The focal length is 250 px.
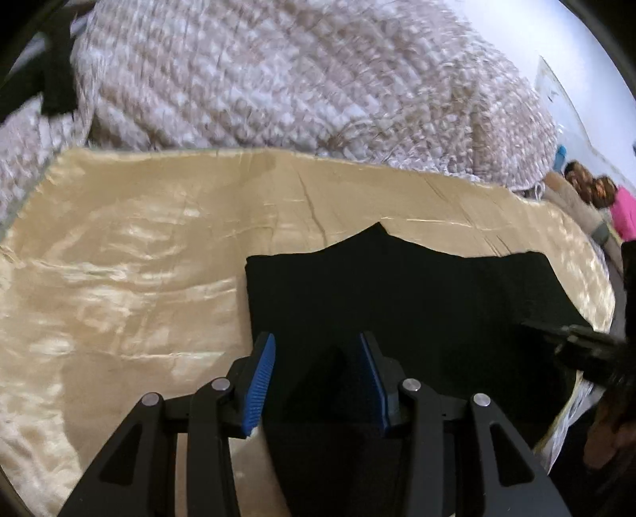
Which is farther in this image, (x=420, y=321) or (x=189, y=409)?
(x=420, y=321)

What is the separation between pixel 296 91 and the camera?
33.0 cm

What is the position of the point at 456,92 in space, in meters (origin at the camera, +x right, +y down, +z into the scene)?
(0.299, -0.378, 0.339)

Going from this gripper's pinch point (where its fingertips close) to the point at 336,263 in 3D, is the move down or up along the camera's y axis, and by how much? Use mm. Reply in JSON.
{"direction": "up", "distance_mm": 42}

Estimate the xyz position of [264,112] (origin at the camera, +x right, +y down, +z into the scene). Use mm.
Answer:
(-81, -264, 335)

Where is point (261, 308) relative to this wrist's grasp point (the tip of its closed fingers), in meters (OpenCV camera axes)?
(-0.033, -0.012, 0.022)

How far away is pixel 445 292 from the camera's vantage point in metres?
0.19

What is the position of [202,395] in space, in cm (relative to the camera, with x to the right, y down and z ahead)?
(-3.7, 4.1, 6.8)

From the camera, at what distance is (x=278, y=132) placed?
14.16 inches

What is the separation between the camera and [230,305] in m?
0.16

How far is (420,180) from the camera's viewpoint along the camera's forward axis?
0.39 metres

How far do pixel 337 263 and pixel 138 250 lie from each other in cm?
17.6

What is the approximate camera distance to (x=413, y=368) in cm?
14.0

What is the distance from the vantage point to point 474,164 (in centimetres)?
50.3

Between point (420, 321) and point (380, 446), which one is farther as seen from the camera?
point (420, 321)

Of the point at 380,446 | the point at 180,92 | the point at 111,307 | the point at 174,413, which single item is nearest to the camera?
the point at 174,413

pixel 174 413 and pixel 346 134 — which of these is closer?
pixel 174 413

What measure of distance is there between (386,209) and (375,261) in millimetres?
121

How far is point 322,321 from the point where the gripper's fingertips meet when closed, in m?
0.02

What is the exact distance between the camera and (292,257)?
0.614 feet

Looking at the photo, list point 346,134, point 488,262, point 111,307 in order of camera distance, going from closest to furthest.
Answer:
point 111,307, point 488,262, point 346,134

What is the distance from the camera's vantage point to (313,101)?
0.34 metres

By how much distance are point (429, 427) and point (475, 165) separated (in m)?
0.69

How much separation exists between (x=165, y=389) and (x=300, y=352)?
85 mm

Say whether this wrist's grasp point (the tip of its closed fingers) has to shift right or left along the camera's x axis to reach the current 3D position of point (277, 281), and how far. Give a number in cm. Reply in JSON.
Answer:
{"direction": "left", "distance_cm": 2.5}

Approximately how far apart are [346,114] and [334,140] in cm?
5.6

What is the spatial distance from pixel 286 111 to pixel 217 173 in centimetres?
17.2
